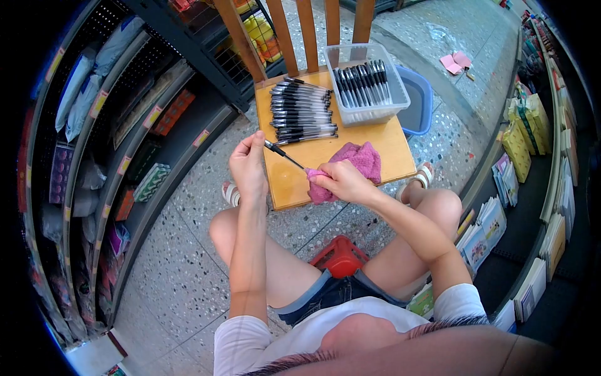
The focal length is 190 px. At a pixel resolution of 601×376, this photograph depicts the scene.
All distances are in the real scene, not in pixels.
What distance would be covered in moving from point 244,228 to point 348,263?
435 mm

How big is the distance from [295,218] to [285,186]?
0.923ft

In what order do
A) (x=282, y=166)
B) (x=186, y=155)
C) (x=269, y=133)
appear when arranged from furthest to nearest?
(x=186, y=155) > (x=282, y=166) > (x=269, y=133)

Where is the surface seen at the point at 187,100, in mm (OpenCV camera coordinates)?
(-598, -444, 725)

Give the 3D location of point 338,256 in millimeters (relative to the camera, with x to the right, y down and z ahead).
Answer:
(104, 236, 664)

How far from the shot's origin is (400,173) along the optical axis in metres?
0.43

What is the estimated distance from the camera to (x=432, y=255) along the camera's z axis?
1.016ft

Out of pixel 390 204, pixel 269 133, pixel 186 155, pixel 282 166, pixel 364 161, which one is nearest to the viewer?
pixel 390 204

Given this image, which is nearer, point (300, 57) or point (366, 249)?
point (300, 57)

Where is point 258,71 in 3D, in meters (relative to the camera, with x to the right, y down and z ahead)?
(-0.142, -0.329, 0.445)

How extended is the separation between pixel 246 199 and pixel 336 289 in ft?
1.14

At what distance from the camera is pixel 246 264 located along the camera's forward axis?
33.2cm

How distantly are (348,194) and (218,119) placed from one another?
718 millimetres

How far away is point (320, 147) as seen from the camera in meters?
0.45

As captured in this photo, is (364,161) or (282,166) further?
(282,166)

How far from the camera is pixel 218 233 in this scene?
0.38 metres

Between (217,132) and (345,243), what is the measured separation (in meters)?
0.81

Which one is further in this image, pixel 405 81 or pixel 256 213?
pixel 405 81

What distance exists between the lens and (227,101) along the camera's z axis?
0.73m

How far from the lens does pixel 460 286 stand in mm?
206

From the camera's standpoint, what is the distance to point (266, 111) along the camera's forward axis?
1.528ft

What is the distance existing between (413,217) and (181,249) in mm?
1091

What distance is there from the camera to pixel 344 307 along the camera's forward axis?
1.083 ft
